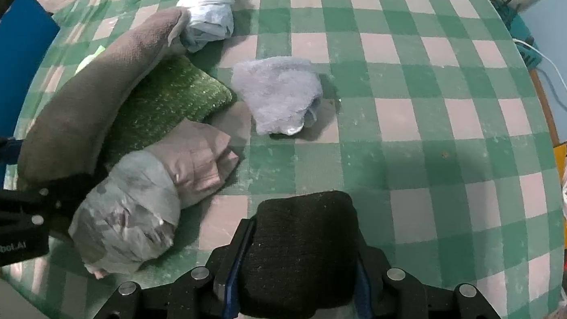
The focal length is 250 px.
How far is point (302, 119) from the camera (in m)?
0.142
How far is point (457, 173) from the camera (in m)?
0.152
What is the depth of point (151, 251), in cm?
11.6
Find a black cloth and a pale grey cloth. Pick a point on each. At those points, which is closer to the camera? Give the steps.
Black cloth: at (298, 268), depth ≈ 7.8 cm
Pale grey cloth: at (280, 91), depth ≈ 13.9 cm
Compare the depths: 7.8 < 13.9
Closer: black cloth
